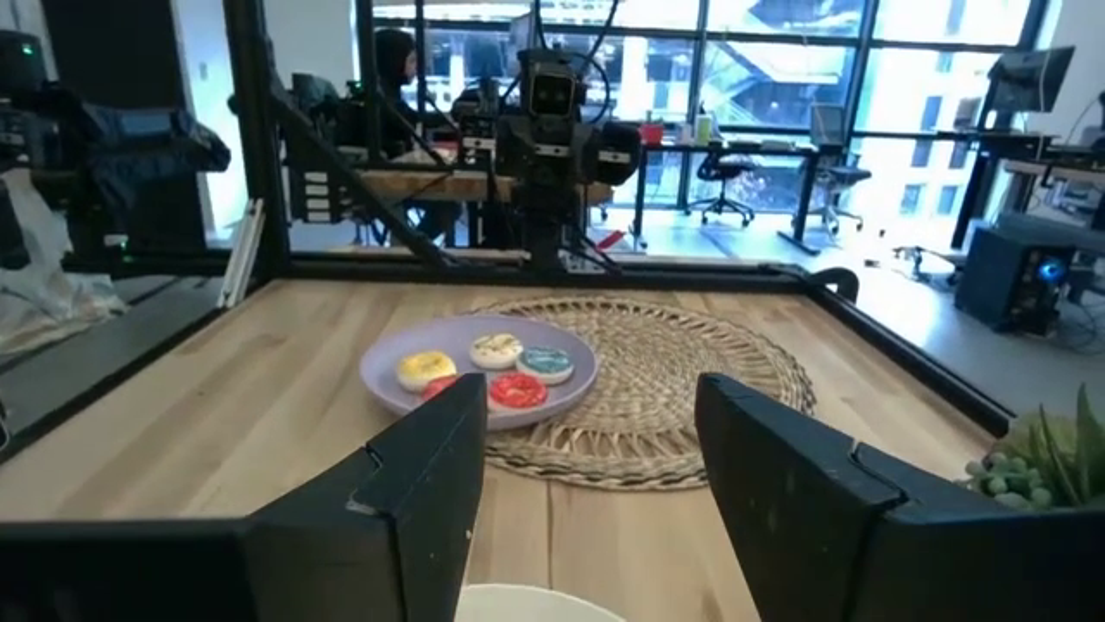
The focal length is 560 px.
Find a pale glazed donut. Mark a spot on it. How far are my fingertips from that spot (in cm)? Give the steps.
Where the fingertips would meet: at (604, 403), depth ≈ 10.9 cm
Pale glazed donut: at (423, 365), depth ≈ 47.1 cm
Ahead = object depth − fingertip depth = 47.1 − 10.9 = 36.2 cm
Right of the fingertips ≈ -11.7 cm
Down from the fingertips ≈ 3.0 cm
Distance = √(ahead² + right² + down²) = √(36.2² + (-11.7)² + 3.0²) = 38.2 cm
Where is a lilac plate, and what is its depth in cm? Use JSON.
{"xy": [446, 336], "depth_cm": 55.1}
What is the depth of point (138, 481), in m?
0.360
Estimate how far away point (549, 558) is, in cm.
31.4
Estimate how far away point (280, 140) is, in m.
0.707
